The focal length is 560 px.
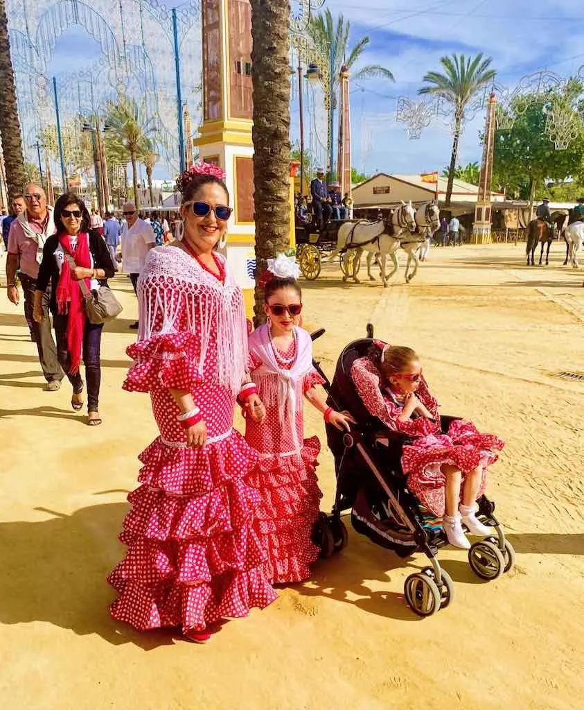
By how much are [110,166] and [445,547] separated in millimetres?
58323

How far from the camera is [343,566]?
10.8ft

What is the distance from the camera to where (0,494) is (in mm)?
3951

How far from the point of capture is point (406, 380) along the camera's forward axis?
3.25m

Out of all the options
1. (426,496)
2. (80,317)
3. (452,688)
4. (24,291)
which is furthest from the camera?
(24,291)

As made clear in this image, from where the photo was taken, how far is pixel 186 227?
8.35 ft

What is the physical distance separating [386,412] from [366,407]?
13 centimetres

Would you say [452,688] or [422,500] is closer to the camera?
[452,688]

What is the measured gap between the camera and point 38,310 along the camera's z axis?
5.32 meters

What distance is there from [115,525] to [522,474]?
3101 millimetres

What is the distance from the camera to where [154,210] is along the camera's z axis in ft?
124

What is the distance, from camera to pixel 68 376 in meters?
5.42

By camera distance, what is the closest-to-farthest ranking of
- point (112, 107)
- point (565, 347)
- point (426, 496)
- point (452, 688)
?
1. point (452, 688)
2. point (426, 496)
3. point (565, 347)
4. point (112, 107)

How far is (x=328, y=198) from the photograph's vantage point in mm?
17344

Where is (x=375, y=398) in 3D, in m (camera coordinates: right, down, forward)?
(0.47, 0.25, 3.15)

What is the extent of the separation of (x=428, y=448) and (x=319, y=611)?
1.01 metres

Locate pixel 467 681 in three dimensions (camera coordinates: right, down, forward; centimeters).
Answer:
(76, 141, 241)

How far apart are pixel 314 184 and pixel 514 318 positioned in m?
8.47

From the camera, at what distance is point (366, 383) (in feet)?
10.5

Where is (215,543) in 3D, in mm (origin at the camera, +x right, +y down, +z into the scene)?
(-363, 887, 2621)

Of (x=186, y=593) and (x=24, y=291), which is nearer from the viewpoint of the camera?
(x=186, y=593)

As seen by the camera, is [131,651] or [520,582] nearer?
[131,651]

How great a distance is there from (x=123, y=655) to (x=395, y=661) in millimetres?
1241
